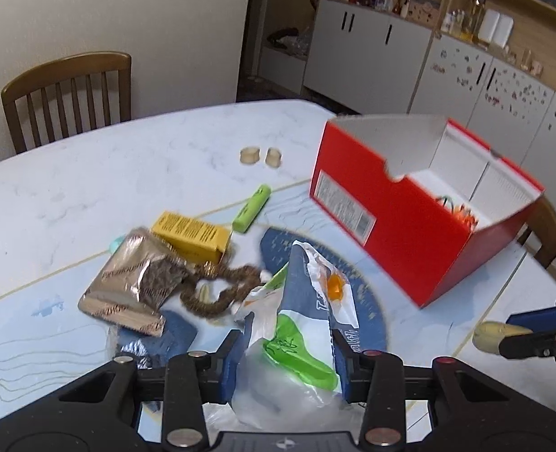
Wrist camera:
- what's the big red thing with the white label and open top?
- an open box
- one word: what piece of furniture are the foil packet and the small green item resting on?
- table
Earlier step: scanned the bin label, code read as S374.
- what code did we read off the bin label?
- S374
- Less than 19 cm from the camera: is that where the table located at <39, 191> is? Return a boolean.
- false
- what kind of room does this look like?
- It looks like a kitchen or dining area with white cabinets at the back.
